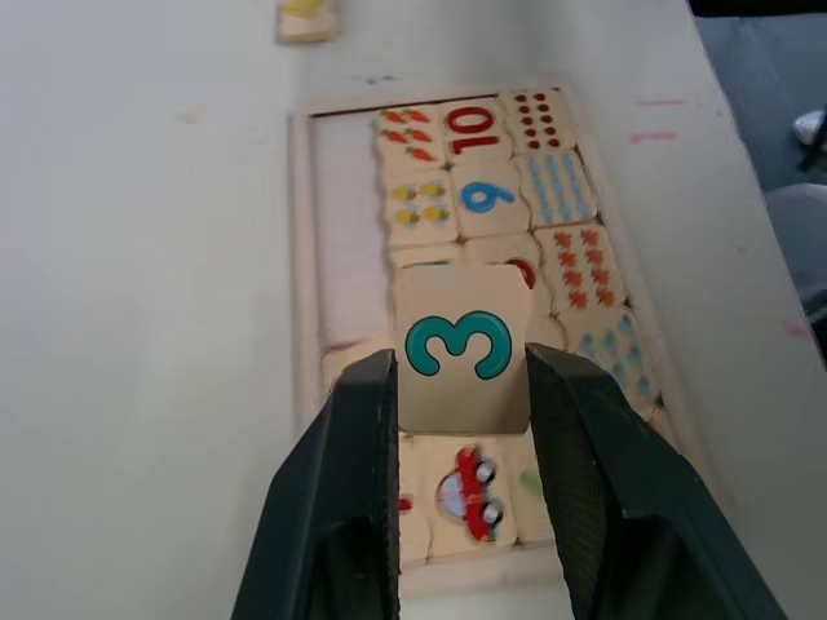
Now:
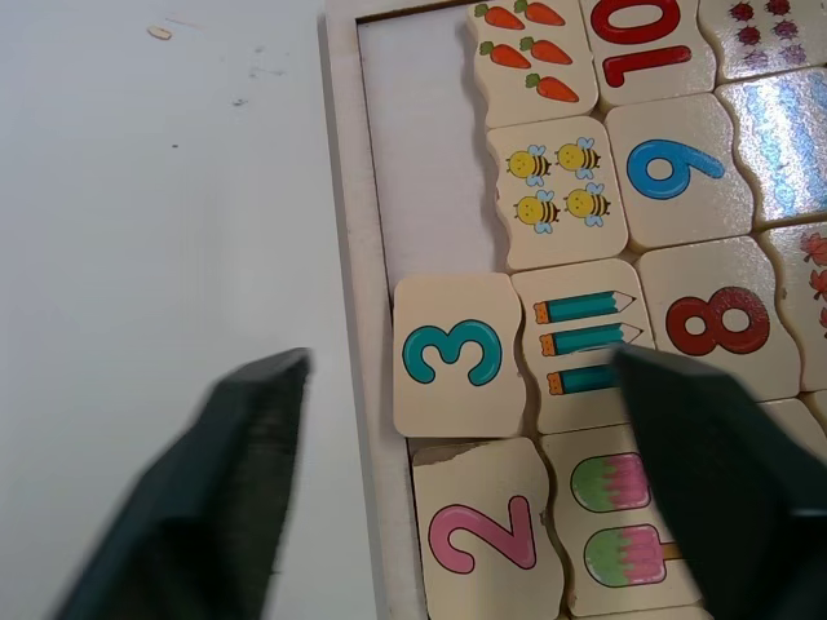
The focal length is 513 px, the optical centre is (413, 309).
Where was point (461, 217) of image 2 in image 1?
[364, 221]
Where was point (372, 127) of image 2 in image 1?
[315, 172]
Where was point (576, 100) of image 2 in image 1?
[434, 160]
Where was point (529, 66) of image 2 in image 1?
[408, 143]
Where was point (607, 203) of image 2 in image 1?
[448, 214]
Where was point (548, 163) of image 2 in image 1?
[415, 192]
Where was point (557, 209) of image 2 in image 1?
[419, 216]
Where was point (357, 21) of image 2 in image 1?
[310, 116]
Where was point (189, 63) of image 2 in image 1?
[205, 134]
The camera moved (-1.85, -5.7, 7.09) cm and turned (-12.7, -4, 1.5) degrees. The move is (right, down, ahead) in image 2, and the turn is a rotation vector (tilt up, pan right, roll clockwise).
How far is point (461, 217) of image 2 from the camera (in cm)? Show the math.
In image 1: (364, 221)
Lens distortion: small
Corrected for the turn = (364, 221) rotated by (12.7, 4, -1.5) degrees = (394, 99)
Shift in y = 99 - 217 = -118 px
Pixels from centre = 99 - 309 = -210 px
Depth = (focal length × move down - pixels from centre × move ahead) / shift = (513 × (-5.7) - (-210) × 7.09) / (-118) = (-2924.1 - (-1488.9)) / (-118) = -1435.2 / (-118) = 12.2 cm
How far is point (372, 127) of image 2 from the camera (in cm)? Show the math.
In image 1: (315, 172)
Lens distortion: small
Corrected for the turn = (315, 172) rotated by (12.7, 4, -1.5) degrees = (339, 45)
Shift in y = 45 - 127 = -82 px
Pixels from centre = 45 - 309 = -264 px
Depth = (focal length × move down - pixels from centre × move ahead) / shift = (513 × (-5.7) - (-264) × 7.09) / (-82) = (-2924.1 - (-1871.76)) / (-82) = -1052.34 / (-82) = 12.8 cm
